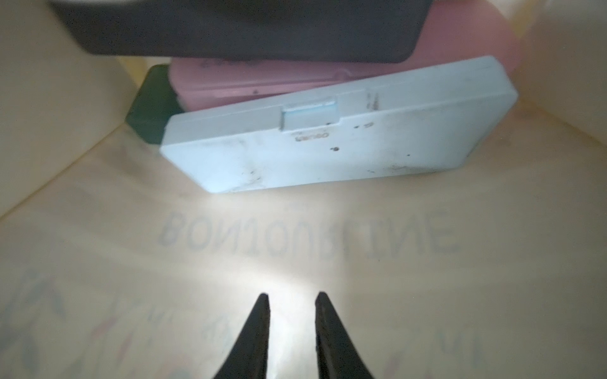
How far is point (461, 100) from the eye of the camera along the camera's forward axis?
10.7 cm

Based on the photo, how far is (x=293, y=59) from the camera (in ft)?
0.374

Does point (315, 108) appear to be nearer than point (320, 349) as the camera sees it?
No

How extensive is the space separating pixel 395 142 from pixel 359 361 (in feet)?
0.369

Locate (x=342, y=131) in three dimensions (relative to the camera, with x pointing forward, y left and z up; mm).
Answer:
(125, -28, 31)

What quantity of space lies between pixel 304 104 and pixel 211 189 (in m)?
0.118

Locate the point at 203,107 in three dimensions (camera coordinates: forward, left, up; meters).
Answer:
(0.148, 0.064, 0.051)

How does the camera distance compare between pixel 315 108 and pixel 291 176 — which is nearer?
pixel 315 108

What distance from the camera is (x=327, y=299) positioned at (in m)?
0.087

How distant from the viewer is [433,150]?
0.142m

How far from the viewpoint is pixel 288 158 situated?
0.492ft

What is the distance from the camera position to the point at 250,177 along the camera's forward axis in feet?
0.572

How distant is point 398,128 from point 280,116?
0.229 ft

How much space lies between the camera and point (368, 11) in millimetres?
96

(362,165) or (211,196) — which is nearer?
(362,165)

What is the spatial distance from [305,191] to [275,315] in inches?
3.70

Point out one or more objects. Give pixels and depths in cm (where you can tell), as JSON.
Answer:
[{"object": "dark case", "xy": [246, 32]}, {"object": "pale blue pencil case", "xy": [328, 154], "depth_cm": 14.5}, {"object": "pink case", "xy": [262, 82], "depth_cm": 13.5}]

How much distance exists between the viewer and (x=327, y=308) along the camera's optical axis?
0.082 meters
